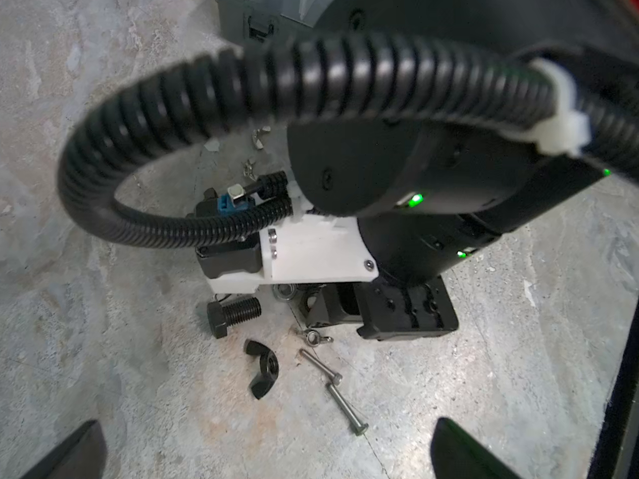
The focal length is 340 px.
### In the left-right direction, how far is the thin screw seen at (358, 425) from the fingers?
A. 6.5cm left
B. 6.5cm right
B

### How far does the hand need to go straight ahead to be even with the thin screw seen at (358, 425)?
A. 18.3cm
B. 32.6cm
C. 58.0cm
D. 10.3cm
D

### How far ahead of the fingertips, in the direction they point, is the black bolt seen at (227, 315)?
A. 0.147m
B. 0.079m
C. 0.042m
A

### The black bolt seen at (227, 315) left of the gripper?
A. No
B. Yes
B

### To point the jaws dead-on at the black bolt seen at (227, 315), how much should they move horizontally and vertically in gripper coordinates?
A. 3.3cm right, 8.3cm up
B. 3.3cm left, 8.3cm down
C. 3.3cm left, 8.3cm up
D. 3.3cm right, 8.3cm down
B

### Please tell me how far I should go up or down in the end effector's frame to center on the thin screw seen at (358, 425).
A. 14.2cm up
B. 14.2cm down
B

